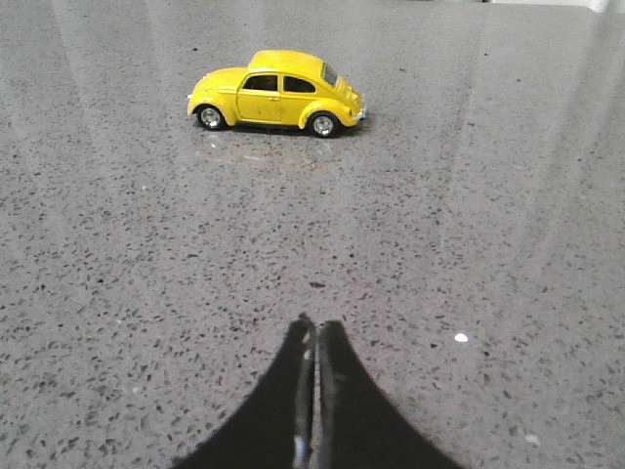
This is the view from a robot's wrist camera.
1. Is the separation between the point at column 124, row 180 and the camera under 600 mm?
Yep
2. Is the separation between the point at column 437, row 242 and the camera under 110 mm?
Nope
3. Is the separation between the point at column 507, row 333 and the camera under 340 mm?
Yep
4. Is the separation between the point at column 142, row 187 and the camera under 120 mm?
Nope
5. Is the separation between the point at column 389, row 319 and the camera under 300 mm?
Yep
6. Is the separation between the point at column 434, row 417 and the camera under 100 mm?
Nope
